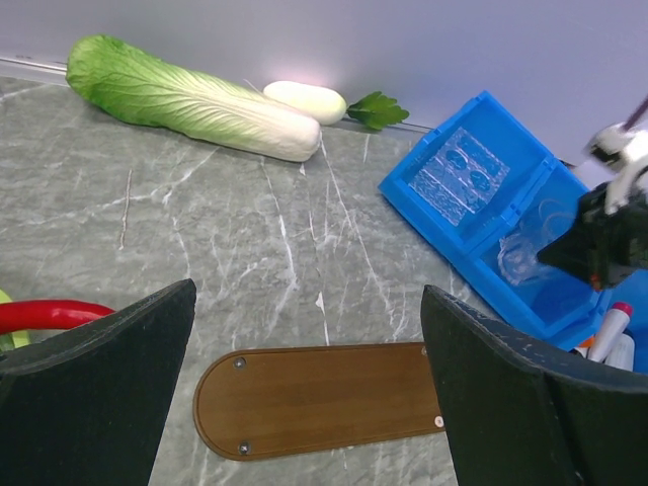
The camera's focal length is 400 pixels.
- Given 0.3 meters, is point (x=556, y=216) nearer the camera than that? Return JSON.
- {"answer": false}
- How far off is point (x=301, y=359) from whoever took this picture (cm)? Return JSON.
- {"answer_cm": 41.5}
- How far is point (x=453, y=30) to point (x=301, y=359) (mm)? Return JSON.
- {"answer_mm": 480}
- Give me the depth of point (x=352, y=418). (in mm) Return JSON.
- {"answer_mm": 408}
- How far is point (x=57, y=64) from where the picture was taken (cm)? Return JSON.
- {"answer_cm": 50.0}
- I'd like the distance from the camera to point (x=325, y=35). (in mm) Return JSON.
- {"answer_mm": 526}
